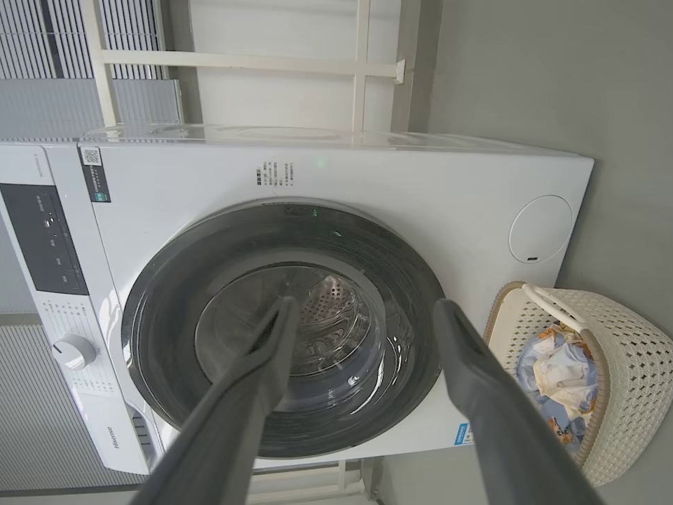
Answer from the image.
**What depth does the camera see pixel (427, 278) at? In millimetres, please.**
462 millimetres.

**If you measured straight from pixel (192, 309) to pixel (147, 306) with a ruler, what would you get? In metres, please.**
0.054 metres.

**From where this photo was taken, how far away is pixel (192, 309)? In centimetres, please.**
47.4 centimetres.

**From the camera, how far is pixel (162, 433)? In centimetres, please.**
58.4 centimetres.

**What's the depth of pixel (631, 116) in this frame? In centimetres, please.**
43.2 centimetres.

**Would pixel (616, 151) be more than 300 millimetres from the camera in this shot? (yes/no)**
Yes.

